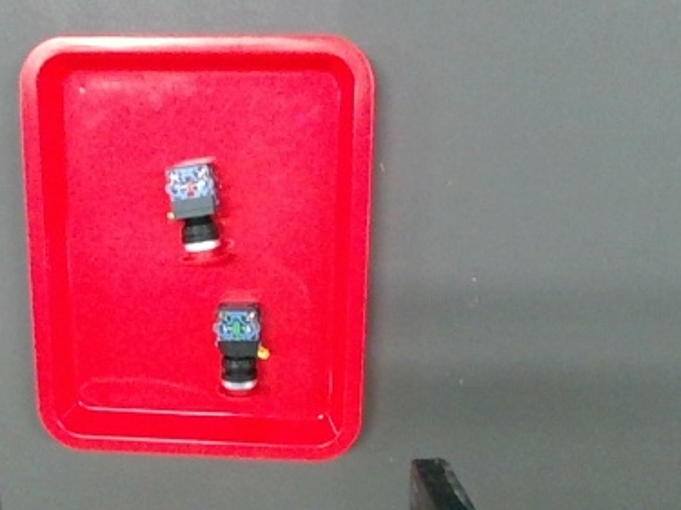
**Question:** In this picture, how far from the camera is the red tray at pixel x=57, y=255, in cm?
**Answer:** 54.1 cm.

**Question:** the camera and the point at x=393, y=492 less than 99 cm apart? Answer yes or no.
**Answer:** Yes.

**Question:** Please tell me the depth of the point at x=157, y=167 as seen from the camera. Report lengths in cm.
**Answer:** 54.3 cm.

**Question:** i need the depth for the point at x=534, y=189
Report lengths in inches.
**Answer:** 22.1 in.

